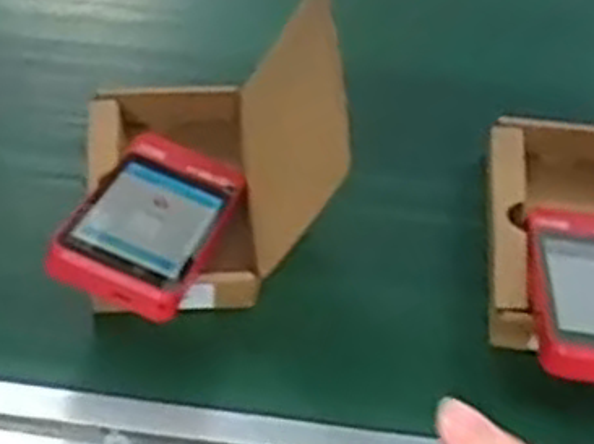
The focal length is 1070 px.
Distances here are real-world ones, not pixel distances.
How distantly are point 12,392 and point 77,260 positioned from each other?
0.076 m

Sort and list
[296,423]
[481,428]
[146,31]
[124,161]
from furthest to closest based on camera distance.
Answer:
[146,31], [124,161], [296,423], [481,428]

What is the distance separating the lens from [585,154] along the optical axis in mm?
614

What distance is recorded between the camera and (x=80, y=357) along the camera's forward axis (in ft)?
1.667

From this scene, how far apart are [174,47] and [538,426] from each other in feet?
1.159

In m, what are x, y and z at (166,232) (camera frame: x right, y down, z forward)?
(-0.062, 0.005, 0.510)

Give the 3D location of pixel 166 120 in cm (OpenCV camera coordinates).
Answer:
(-7.4, -5.7, 60.5)

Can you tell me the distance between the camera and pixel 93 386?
0.500 m

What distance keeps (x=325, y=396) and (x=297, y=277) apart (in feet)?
0.217

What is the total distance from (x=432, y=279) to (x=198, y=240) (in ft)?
0.394

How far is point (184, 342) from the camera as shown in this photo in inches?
20.41

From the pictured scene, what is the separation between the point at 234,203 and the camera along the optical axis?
0.546 meters

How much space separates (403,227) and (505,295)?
0.235 feet

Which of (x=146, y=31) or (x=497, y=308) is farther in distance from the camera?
(x=146, y=31)

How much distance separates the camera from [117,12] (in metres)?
0.715

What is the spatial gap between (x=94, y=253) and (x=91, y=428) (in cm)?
7.9

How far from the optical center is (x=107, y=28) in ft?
2.314

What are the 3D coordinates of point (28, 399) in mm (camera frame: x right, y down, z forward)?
(-124, 82, 489)

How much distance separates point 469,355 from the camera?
515 millimetres

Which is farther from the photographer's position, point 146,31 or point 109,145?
point 146,31

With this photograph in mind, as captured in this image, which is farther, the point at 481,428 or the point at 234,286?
the point at 234,286

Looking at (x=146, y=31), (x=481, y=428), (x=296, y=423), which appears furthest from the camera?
(x=146, y=31)

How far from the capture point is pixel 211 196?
53.5 centimetres
